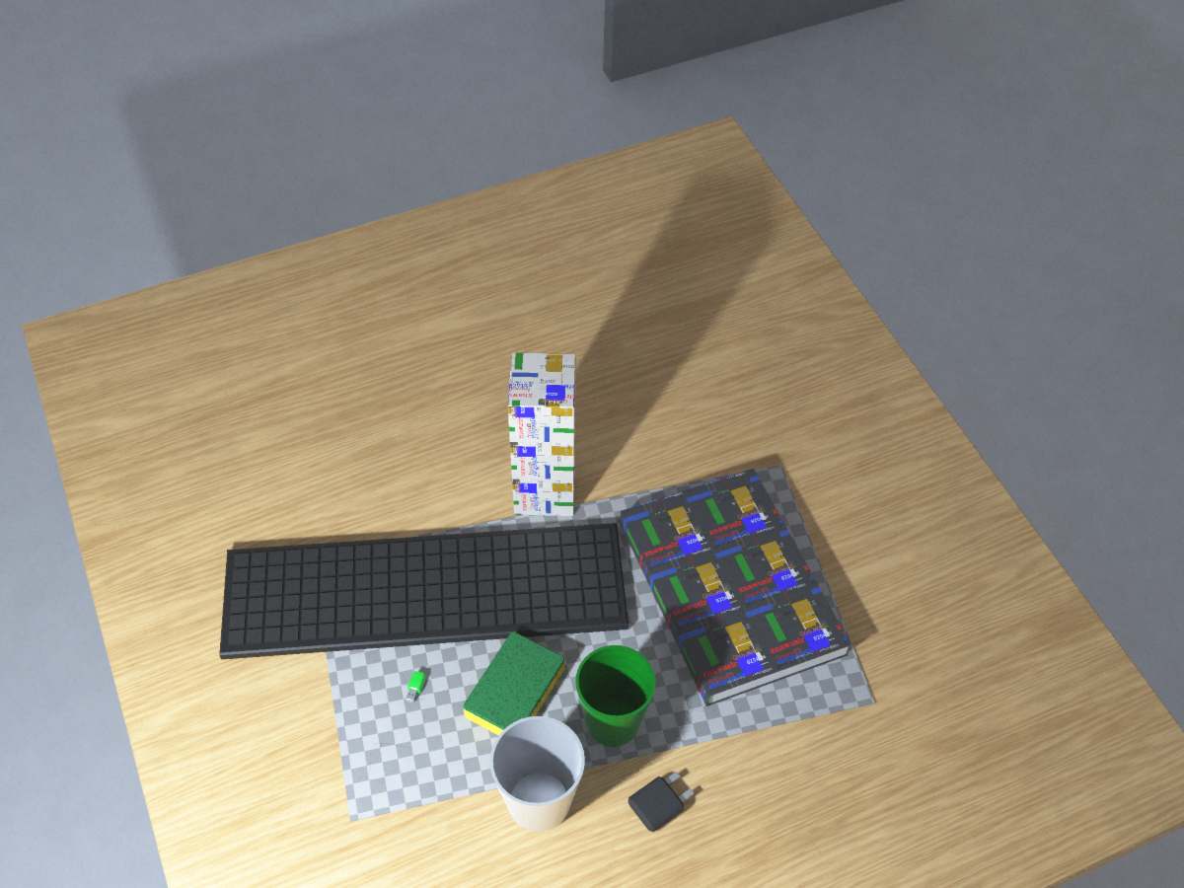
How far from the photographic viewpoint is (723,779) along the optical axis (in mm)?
1380

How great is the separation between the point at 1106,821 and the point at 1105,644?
201 mm

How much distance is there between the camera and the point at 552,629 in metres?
1.459

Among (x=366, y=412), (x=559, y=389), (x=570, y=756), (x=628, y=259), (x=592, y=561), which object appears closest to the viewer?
(x=570, y=756)

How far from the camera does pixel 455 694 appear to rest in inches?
56.21

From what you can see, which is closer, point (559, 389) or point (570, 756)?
point (570, 756)

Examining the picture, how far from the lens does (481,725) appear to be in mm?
1405

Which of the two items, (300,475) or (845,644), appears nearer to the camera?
(845,644)

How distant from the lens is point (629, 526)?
152.2 cm

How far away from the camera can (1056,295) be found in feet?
8.721

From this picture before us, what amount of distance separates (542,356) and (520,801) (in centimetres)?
45.5

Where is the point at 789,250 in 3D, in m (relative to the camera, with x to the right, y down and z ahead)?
(0.262, -0.257, 1.807)

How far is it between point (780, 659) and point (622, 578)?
0.638ft

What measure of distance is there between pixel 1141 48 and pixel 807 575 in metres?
2.168

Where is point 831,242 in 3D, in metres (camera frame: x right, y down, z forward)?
(0.480, -0.404, 2.732)

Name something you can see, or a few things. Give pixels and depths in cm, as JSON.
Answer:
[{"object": "box", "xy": [543, 432], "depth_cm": 142.6}, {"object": "cup", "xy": [538, 771], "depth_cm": 137.2}]

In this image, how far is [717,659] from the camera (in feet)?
4.685

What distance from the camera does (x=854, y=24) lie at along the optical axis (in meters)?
3.133
